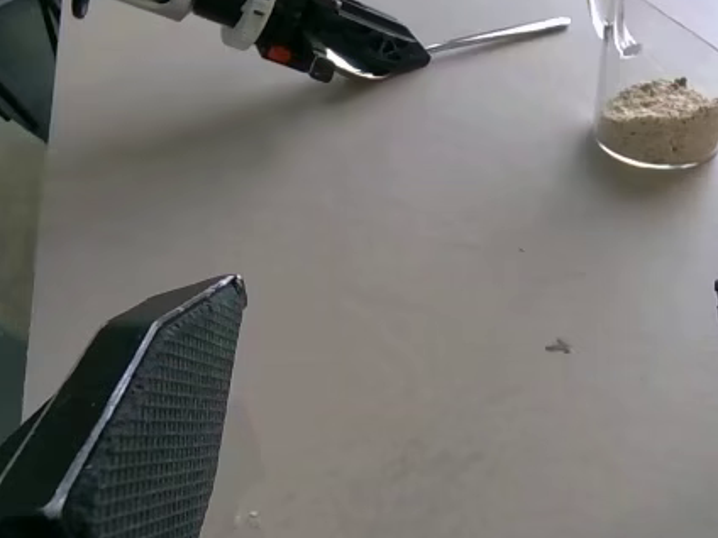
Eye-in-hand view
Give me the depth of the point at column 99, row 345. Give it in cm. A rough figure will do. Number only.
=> 7
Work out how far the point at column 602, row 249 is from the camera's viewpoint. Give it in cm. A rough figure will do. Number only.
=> 27
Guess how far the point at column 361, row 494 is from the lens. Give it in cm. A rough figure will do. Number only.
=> 20
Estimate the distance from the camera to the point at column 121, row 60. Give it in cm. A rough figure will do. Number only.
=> 46
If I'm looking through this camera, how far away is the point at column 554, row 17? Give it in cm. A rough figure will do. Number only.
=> 43
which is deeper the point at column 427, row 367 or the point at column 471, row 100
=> point at column 471, row 100
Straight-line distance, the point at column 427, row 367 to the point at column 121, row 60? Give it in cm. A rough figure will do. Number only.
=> 34
